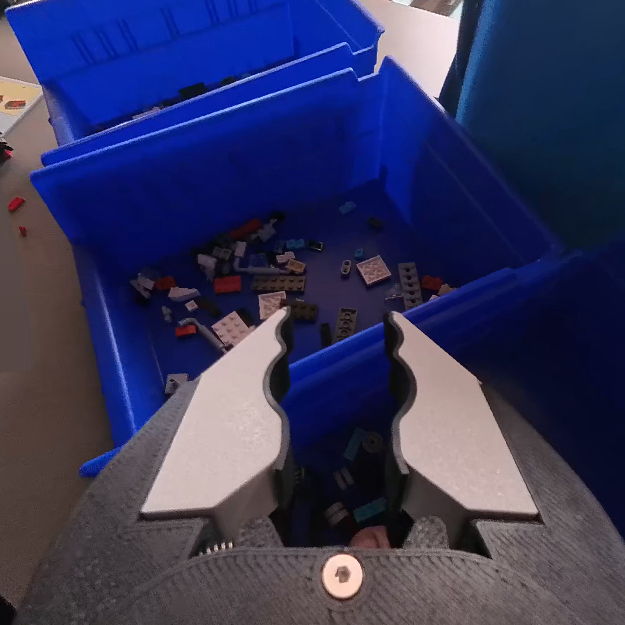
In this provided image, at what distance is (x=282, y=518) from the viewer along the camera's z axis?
0.223 meters

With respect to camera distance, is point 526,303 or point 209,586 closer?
point 209,586

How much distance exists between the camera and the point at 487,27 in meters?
0.192

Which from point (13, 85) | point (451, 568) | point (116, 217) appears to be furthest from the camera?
point (13, 85)

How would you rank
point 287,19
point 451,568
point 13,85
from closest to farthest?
point 451,568
point 287,19
point 13,85

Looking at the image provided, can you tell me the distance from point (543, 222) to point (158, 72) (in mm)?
447

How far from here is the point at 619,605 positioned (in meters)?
0.043

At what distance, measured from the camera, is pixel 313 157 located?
31.9cm

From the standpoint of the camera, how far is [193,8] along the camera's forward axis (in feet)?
1.333

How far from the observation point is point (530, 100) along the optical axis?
7.70 inches

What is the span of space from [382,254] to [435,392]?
0.245 meters

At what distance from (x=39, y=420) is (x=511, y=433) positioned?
1.127ft

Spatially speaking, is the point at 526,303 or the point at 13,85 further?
the point at 13,85

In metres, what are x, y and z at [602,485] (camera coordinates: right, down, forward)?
(0.205, 0.123, 0.206)

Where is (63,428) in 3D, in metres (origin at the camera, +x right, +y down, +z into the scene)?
(-0.195, 0.095, 0.279)

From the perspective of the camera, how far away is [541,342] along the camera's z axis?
25.9cm

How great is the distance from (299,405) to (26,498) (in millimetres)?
235

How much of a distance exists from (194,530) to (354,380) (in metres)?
0.135

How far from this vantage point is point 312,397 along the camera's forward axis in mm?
178

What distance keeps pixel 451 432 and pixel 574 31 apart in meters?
0.209

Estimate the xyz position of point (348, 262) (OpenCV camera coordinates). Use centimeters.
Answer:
(3.6, -4.4, 31.2)

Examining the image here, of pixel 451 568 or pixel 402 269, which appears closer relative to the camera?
pixel 451 568

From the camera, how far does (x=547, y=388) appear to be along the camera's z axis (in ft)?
0.793
